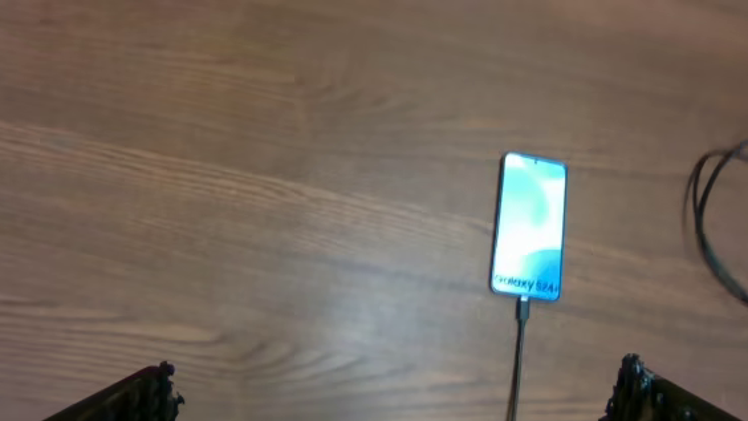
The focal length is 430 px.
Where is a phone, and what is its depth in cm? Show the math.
Position in the image: (533, 177)
Edges: (524, 295), (534, 157)
Apparent size = sqrt((534 - 524)**2 + (295 - 157)**2) = 138 px
True size ~ 15.5 cm
Depth = focal length * true size / apparent size = 430 * 15.5 / 138 = 48.3 cm
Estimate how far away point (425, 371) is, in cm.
42.1
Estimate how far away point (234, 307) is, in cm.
41.1
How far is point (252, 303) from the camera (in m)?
0.414
